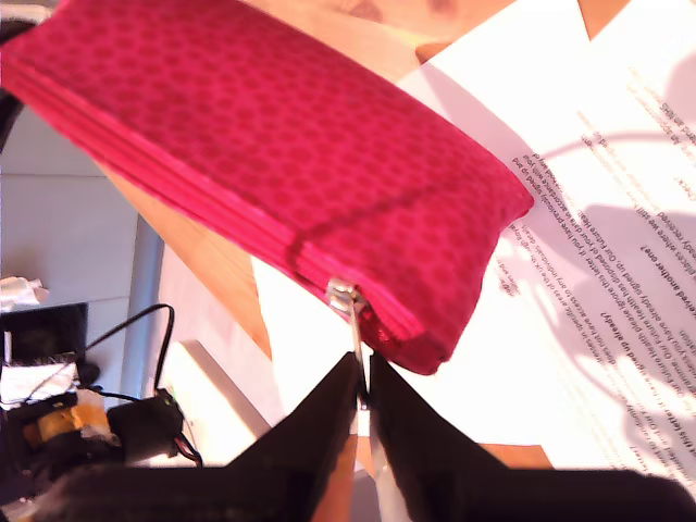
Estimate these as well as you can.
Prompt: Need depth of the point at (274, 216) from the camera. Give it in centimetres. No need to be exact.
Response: 14cm.

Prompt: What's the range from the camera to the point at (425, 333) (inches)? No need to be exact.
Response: 5in.

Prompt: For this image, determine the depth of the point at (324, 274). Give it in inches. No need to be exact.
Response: 5in.

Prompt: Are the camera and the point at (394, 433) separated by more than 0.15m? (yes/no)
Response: No.

